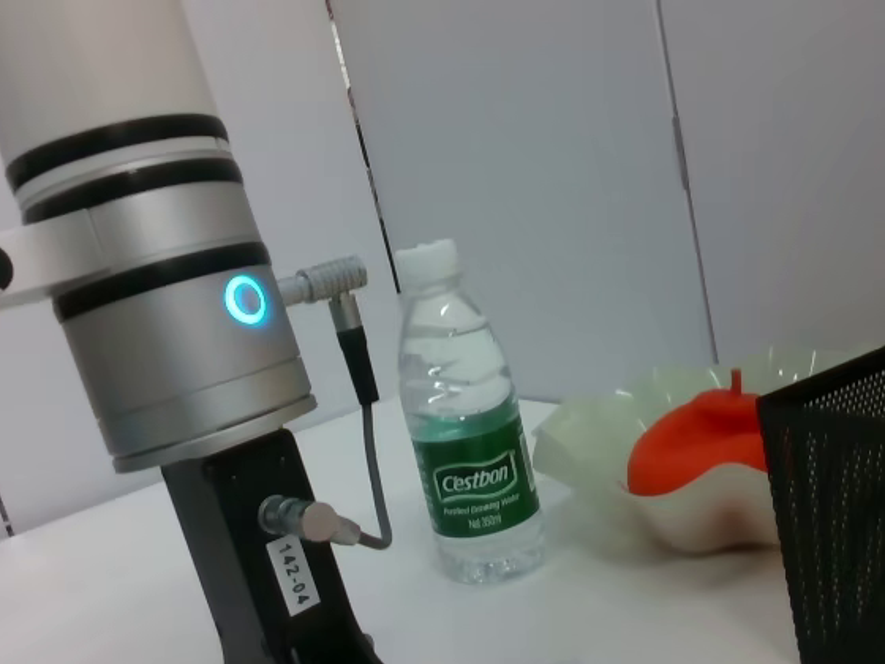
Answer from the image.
The bottle is approximately 5.9 cm in width.
The z-distance from the camera to the orange is 47.9 cm.
